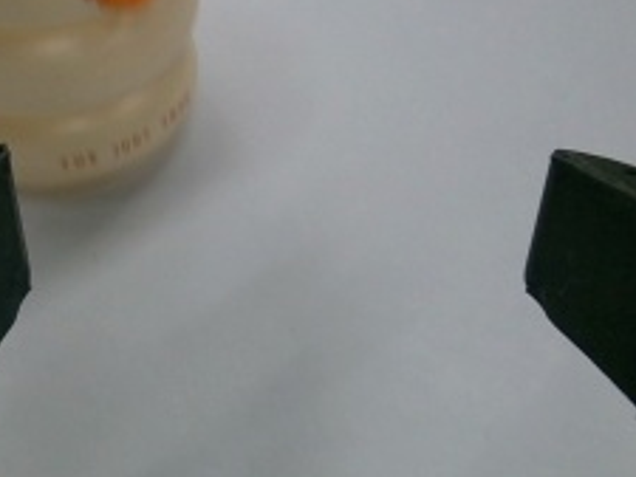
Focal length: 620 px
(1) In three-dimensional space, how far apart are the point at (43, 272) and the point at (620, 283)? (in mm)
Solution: I get 164 millimetres.
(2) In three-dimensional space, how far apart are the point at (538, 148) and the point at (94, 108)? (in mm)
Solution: I get 173 millimetres.
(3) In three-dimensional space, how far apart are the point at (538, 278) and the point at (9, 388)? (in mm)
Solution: I get 144 millimetres.
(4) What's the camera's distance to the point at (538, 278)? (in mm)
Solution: 102 millimetres or so.
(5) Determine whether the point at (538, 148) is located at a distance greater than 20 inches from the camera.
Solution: No
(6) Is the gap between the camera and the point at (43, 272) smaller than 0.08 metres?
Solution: No
